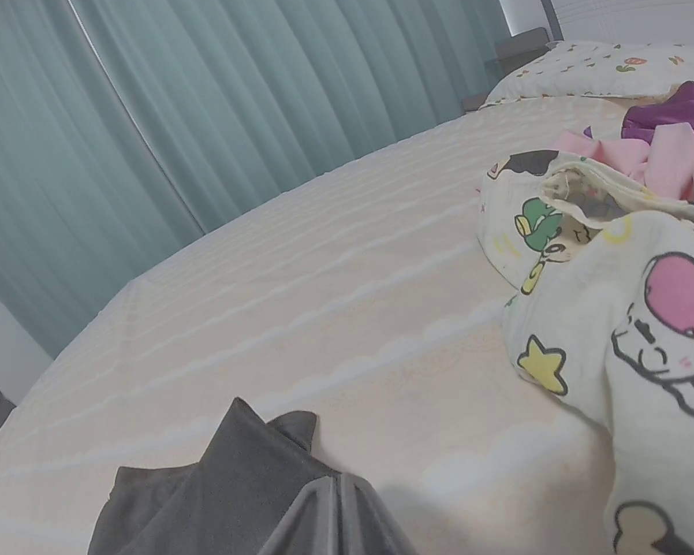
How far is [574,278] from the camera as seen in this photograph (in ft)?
0.309

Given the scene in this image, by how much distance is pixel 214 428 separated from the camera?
0.170 m

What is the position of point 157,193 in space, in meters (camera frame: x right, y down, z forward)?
(-0.864, -0.416, 1.236)

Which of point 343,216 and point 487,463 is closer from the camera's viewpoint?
point 487,463

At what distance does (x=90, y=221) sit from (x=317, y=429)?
67.61 inches

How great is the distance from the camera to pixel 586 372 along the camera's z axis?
8.0cm

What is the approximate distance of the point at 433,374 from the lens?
14.0 centimetres

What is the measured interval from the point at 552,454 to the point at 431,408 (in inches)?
2.15

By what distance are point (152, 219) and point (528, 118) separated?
58.64 inches

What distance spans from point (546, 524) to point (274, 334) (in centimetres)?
21.0

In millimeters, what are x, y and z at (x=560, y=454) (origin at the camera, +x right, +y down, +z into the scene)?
(79, 61, 84)

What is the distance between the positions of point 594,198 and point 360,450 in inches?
5.73

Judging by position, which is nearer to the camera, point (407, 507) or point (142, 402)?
point (407, 507)

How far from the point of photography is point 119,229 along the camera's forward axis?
1270mm

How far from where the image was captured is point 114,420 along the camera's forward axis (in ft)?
0.716

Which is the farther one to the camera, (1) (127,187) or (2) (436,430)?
(1) (127,187)

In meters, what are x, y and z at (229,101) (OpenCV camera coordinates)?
(-0.475, -0.749, 1.132)

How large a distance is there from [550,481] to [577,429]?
24mm

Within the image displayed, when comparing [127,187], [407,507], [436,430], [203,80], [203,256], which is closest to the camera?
[407,507]

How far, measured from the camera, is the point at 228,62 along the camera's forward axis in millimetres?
1058

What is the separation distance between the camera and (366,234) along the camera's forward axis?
33.1 cm

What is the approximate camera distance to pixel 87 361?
42.5cm

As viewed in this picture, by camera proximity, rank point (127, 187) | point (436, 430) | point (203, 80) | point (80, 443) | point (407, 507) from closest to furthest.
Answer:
point (407, 507)
point (436, 430)
point (80, 443)
point (203, 80)
point (127, 187)
